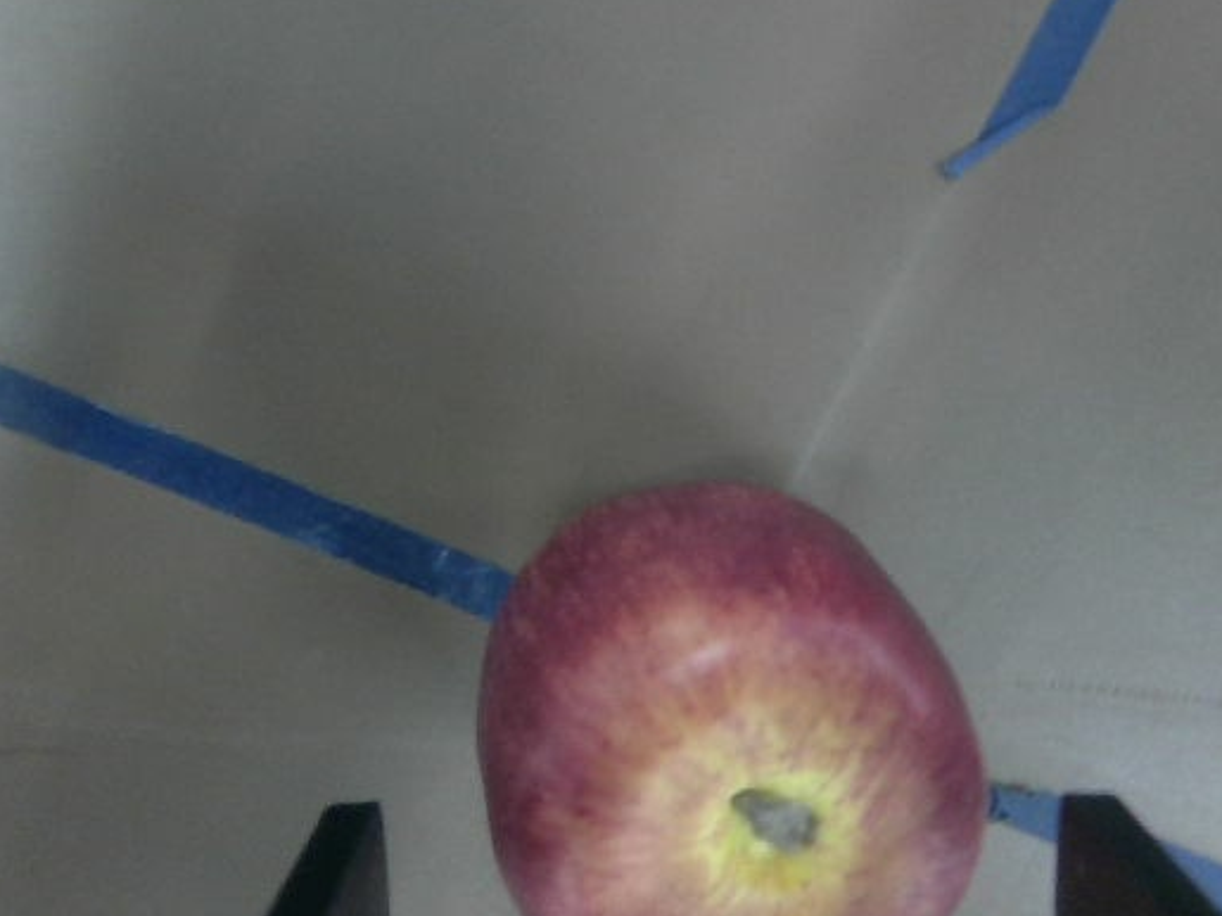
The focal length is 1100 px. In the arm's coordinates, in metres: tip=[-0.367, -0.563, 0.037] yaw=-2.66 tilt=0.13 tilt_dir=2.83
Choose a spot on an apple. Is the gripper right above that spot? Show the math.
Apple: at (729, 753)
Going straight down, the gripper lands at: (713, 821)
Offset right in the image: about -0.001 m
Offset up in the image: about 0.020 m
Image right, in the arm's axes = (cos(yaw), sin(yaw)) = (cos(-2.66), sin(-2.66)) = (-0.886, -0.463)
Image up, in the arm's axes = (-sin(yaw), cos(yaw)) = (0.463, -0.886)
Move = offset right * image right + offset up * image up = -0.001 * (-0.886, -0.463) + 0.020 * (0.463, -0.886) = (0.010, -0.017) m
Target = tip + move = (-0.367, -0.563) + (0.010, -0.017) = (-0.357, -0.580) m
Length of the move = sqrt(0.010^2 + (-0.017)^2) = 0.01972 m
Lined up (within 0.02 m)? 0.01972 < 0.02, so yes
